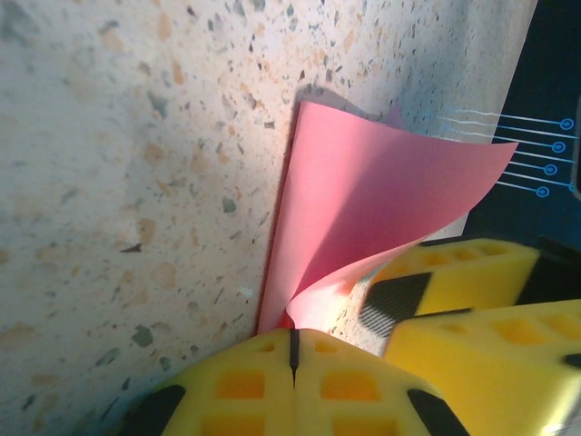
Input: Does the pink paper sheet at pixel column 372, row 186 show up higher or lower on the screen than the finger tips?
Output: higher
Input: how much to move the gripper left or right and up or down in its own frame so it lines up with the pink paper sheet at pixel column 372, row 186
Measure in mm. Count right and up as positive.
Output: 21, 35
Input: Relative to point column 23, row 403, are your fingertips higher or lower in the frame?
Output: higher
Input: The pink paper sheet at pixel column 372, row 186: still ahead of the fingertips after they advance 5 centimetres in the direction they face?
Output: nope
